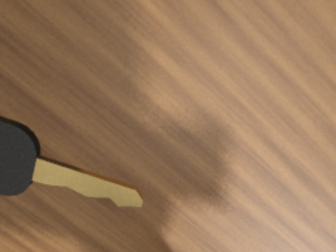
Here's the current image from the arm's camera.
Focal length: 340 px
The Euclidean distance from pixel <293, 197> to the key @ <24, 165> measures 7.8 centimeters.
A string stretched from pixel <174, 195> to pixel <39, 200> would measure 4.1 centimeters.
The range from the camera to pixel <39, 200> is 10.0 centimeters.
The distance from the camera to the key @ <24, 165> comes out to 9.3 centimeters.
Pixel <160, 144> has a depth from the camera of 9.6 centimeters.
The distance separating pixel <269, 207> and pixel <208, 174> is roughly 2.1 centimeters.
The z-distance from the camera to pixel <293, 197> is 9.9 centimeters.
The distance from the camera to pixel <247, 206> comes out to 10.0 centimeters.
